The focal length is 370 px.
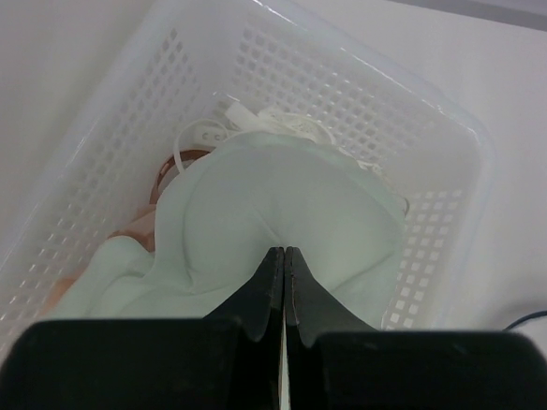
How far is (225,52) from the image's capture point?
0.973ft

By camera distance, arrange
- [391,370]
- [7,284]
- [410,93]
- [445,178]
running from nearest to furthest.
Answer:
[391,370] < [7,284] < [410,93] < [445,178]

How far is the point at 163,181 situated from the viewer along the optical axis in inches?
12.06

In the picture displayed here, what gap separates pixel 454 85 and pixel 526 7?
14.6cm

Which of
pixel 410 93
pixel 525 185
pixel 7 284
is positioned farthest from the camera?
pixel 525 185

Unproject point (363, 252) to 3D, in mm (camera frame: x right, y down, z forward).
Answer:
(44, 23, 177)

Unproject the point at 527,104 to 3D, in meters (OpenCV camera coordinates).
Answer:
(0.288, -0.114, 0.404)

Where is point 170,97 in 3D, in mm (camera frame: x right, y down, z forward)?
(-80, -83, 286)

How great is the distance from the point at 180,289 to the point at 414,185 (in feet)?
0.746

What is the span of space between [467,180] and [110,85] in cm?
25.5

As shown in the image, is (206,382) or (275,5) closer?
(206,382)

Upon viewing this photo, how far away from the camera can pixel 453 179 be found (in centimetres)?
27.9

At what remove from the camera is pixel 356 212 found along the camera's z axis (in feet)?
0.593

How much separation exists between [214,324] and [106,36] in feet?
1.233

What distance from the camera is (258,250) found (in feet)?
0.553

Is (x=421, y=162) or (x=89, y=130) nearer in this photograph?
(x=89, y=130)

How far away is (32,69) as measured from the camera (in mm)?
324

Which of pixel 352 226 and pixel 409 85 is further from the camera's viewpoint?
pixel 409 85

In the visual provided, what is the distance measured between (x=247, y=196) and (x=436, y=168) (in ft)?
0.621

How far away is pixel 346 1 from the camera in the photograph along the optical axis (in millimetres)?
385

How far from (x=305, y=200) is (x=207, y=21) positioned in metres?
0.171

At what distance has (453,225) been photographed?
260 mm

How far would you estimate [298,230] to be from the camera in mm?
170
